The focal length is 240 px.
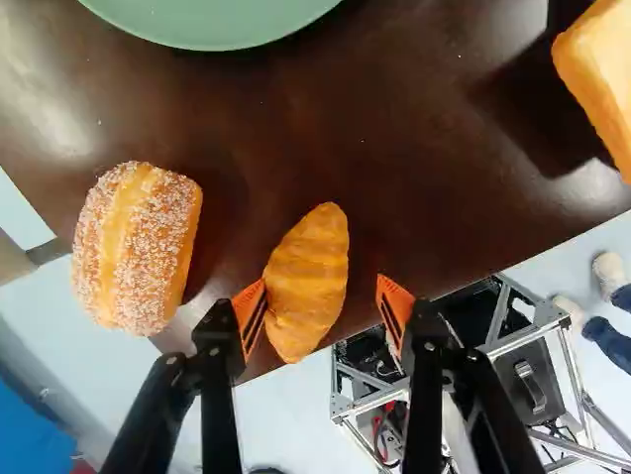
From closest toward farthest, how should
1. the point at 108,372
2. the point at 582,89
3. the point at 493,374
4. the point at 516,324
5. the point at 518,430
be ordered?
the point at 518,430 < the point at 493,374 < the point at 582,89 < the point at 516,324 < the point at 108,372

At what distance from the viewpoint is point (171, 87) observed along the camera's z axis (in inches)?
6.62

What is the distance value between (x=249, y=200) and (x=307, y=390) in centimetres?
132.1

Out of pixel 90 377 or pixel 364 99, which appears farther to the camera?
pixel 90 377

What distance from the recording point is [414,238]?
0.625 feet

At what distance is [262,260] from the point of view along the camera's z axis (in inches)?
7.98

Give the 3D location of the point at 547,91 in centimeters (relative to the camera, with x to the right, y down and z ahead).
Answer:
(15.9, -10.0, 15.6)

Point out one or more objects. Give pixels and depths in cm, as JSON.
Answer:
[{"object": "dark table", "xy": [414, 177], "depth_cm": 17.7}, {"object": "sugared bun", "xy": [138, 248], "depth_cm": 14.6}, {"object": "croissant", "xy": [307, 282], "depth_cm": 16.0}]

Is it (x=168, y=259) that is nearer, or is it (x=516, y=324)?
(x=168, y=259)

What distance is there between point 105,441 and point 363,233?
223.3 cm

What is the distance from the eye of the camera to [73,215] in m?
0.20

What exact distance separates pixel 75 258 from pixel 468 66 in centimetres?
28.1

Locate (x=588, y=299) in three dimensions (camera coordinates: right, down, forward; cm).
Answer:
(124.6, 28.5, 98.7)

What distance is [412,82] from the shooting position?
15.9 cm

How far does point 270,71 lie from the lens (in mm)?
162

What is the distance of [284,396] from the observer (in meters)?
1.24

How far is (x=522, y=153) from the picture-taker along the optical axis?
16.8 cm

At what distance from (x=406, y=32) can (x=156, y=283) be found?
22.9 cm
